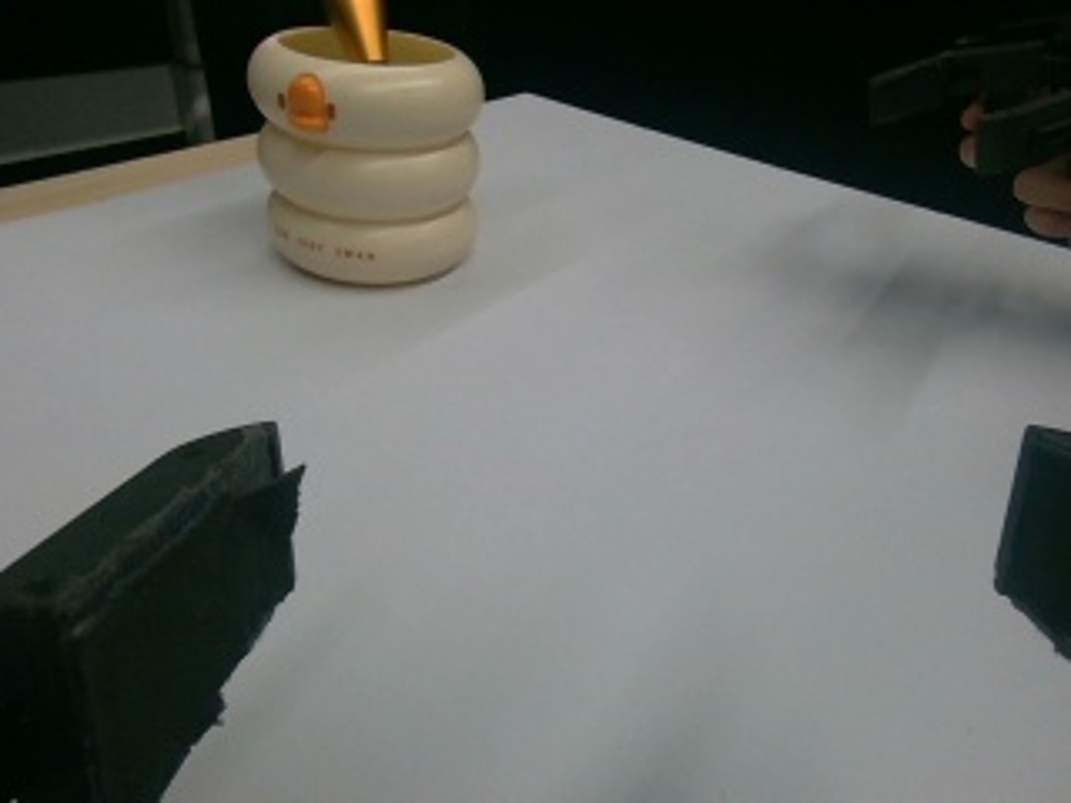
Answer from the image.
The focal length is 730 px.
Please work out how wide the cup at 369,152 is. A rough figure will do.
Close to 0.10 m.

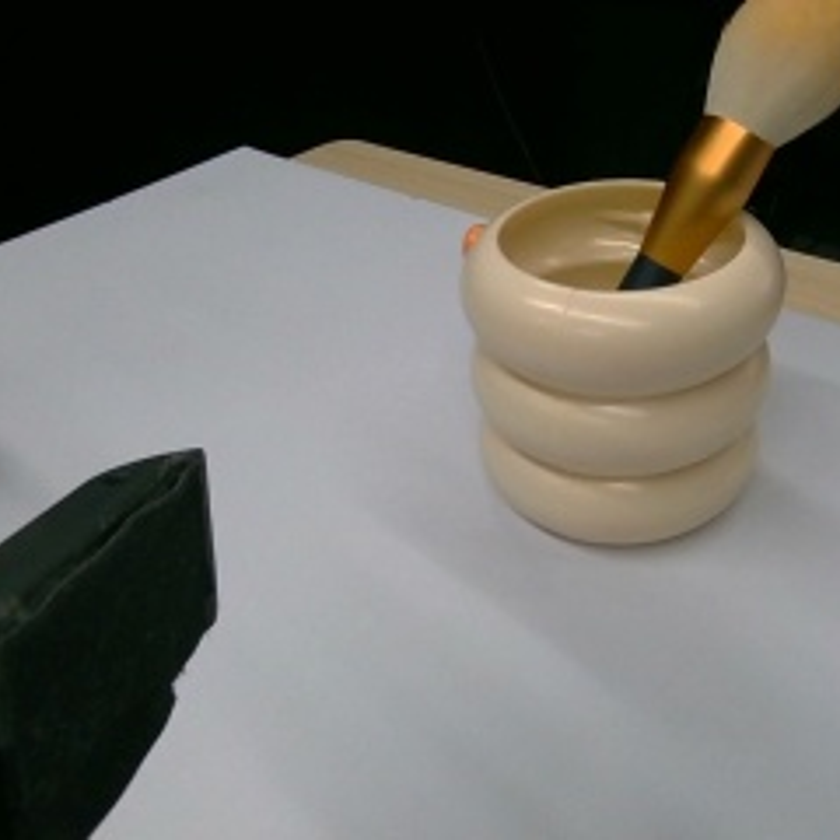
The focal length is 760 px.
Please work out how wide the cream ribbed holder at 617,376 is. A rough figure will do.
Close to 0.09 m.

